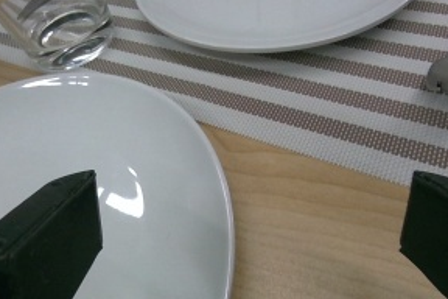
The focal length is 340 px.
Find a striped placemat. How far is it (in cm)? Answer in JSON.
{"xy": [330, 102], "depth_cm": 17.9}
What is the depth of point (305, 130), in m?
0.17
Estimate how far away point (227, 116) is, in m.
0.18
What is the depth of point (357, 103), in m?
0.18
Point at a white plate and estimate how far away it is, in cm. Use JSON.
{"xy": [231, 13], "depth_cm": 23.1}
